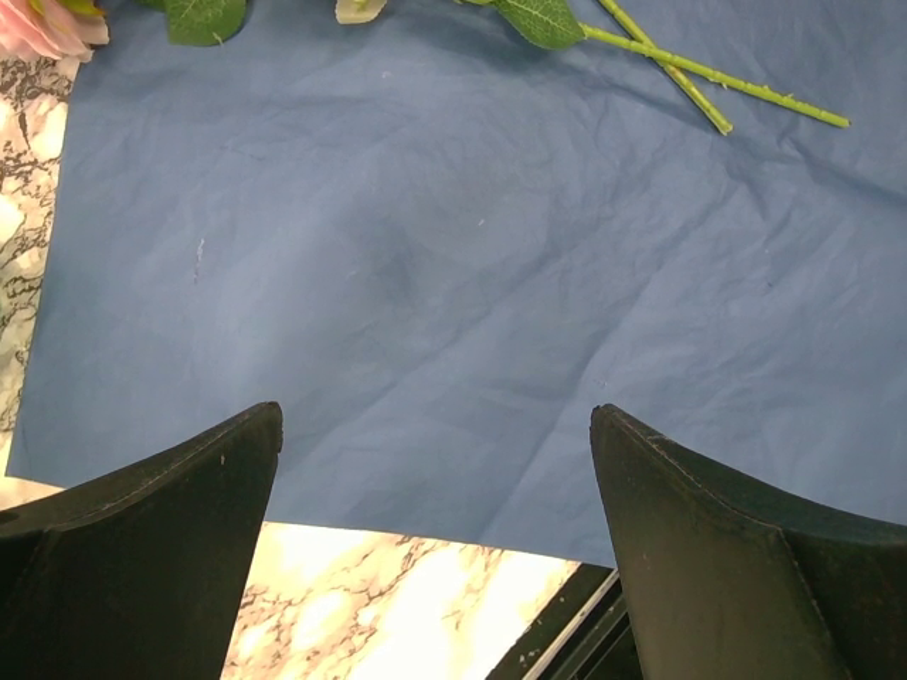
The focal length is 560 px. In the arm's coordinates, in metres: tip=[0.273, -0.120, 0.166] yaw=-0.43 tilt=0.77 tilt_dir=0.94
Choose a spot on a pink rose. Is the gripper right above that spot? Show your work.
Pink rose: at (54, 29)
Going straight down, the gripper lands at: (392, 347)
Offset right in the image ~ -0.134 m
Offset up in the image ~ 0.136 m
Image right, in the arm's axes = (cos(yaw), sin(yaw)) = (cos(-0.43), sin(-0.43)) = (0.909, -0.417)
Image up, in the arm's axes = (-sin(yaw), cos(yaw)) = (0.417, 0.909)
Move = offset right * image right + offset up * image up = -0.134 * (0.909, -0.417) + 0.136 * (0.417, 0.909) = (-0.065, 0.180) m
Target = tip + move = (0.273, -0.120) + (-0.065, 0.180) = (0.208, 0.060) m
Distance to move = sqrt((-0.065)**2 + 0.180**2) = 0.191 m
Lined up (within 0.02 m)? 0.191 >= 0.02, so no
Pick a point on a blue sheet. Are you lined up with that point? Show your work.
Blue sheet: at (435, 234)
Going straight down, the gripper lands at: (392, 347)
Offset right in the image ~ 0.023 m
Offset up in the image ~ 0.059 m
Image right, in the arm's axes = (cos(yaw), sin(yaw)) = (cos(-0.43), sin(-0.43)) = (0.909, -0.417)
Image up, in the arm's axes = (-sin(yaw), cos(yaw)) = (0.417, 0.909)
Move = offset right * image right + offset up * image up = 0.023 * (0.909, -0.417) + 0.059 * (0.417, 0.909) = (0.046, 0.044) m
Target = tip + move = (0.273, -0.120) + (0.046, 0.044) = (0.319, -0.076) m
Distance to move = sqrt(0.046**2 + 0.044**2) = 0.064 m
Lined up (within 0.02 m)? 0.064 >= 0.02, so no
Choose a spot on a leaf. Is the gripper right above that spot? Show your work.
Leaf: at (209, 27)
Going straight down, the gripper lands at: (392, 347)
Offset right in the image ~ -0.081 m
Offset up in the image ~ 0.150 m
Image right, in the arm's axes = (cos(yaw), sin(yaw)) = (cos(-0.43), sin(-0.43)) = (0.909, -0.417)
Image up, in the arm's axes = (-sin(yaw), cos(yaw)) = (0.417, 0.909)
Move = offset right * image right + offset up * image up = -0.081 * (0.909, -0.417) + 0.150 * (0.417, 0.909) = (-0.011, 0.170) m
Target = tip + move = (0.273, -0.120) + (-0.011, 0.170) = (0.262, 0.050) m
Distance to move = sqrt((-0.011)**2 + 0.170**2) = 0.170 m
Lined up (within 0.02 m)? 0.170 >= 0.02, so no
